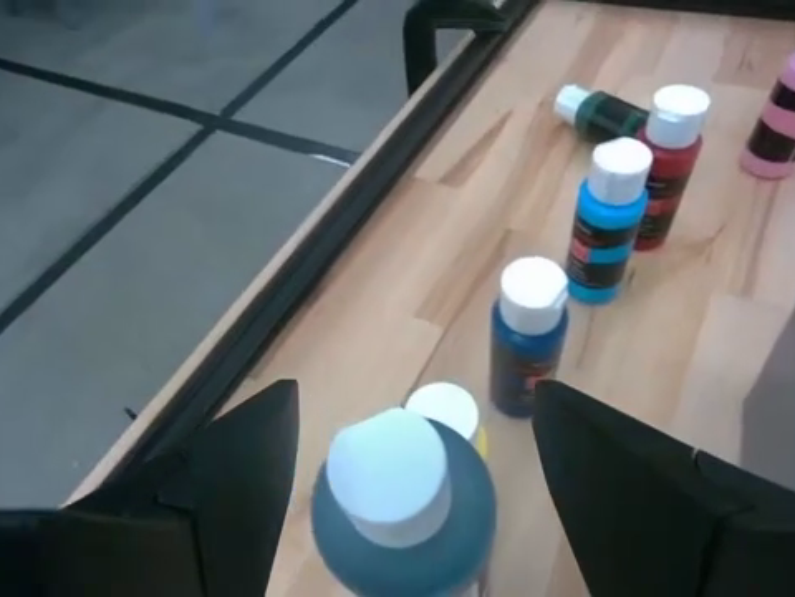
1. Sideways, where's the dark green bottle at <602, 115> compared to the fingertips?
Probably 148 millimetres right.
2. Which is nearer to the fingertips of the gripper, the pale cap or the light blue bottle at <610, 223>?
Go with the pale cap.
3. To center the red bottle at <669, 146> on the gripper's axis, what sideways and vertical motion is required?
143 millimetres right and 37 millimetres up in the gripper's own frame.
4. Distance from the jaw tips to the red bottle at <669, 146> along the approach axis?
199 millimetres from the fingertips.
5. Looking at the image, does the dark blue bottle at <525, 337> sit to the right of the end effector? (Y/N)
Y.
6. What is the projected distance from the fingertips to the dark green bottle at <602, 115> along the approach direction?
Estimated 310 millimetres.
7. how far do the fingers have to go forward to get to the dark blue bottle at <525, 337>
116 millimetres from the fingertips.
